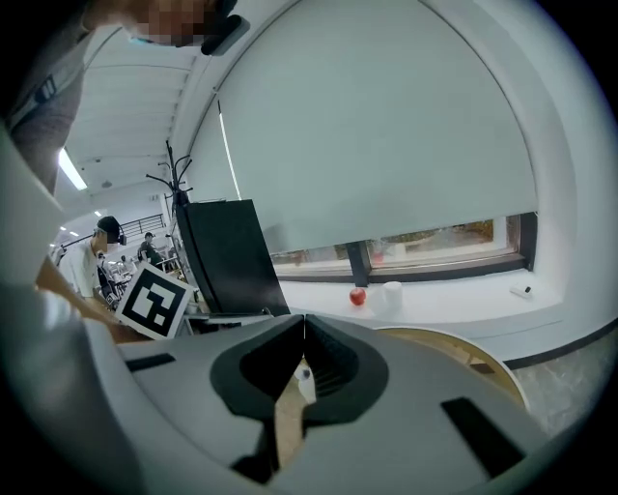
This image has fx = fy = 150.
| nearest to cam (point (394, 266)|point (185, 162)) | Point (394, 266) |
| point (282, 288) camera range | 112.7cm |
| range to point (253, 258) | 70.7cm |
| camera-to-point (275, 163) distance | 81.9cm |
